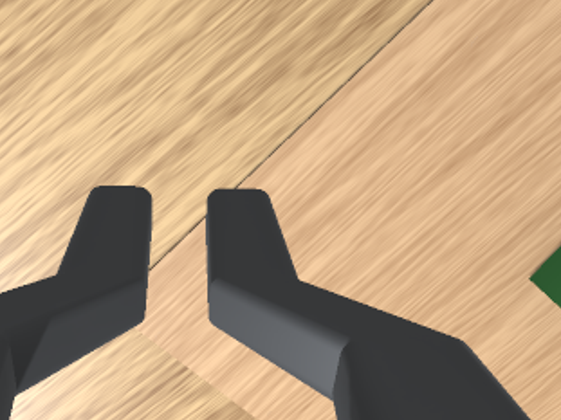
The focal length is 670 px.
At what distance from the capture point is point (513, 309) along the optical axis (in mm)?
292

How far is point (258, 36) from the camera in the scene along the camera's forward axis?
21.8cm

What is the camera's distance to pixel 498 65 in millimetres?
242

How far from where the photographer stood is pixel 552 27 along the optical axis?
0.789ft

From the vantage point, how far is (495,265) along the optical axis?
0.280 meters

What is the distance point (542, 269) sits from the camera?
0.928 feet

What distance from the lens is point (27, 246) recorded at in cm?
23.2

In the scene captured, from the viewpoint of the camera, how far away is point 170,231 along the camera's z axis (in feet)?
0.795
